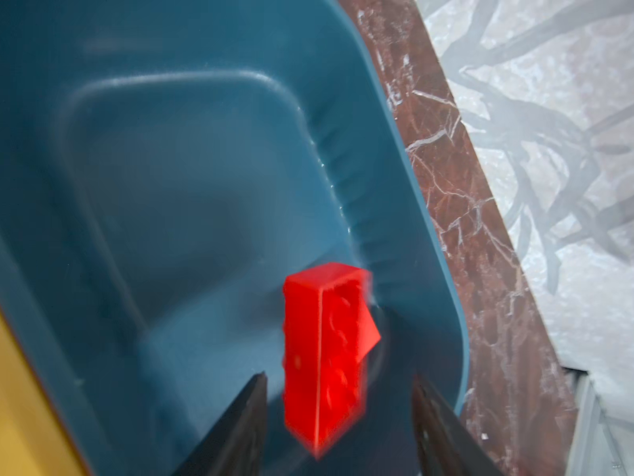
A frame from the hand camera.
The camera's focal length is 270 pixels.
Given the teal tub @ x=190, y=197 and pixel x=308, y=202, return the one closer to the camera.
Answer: teal tub @ x=190, y=197
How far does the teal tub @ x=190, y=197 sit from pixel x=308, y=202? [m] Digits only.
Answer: 0.073
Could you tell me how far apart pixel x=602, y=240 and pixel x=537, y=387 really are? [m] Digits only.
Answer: 0.198
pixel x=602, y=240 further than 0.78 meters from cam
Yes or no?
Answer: no
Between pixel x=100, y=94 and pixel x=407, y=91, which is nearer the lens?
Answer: pixel x=100, y=94
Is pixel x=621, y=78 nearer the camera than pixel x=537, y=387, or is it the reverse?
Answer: pixel x=621, y=78
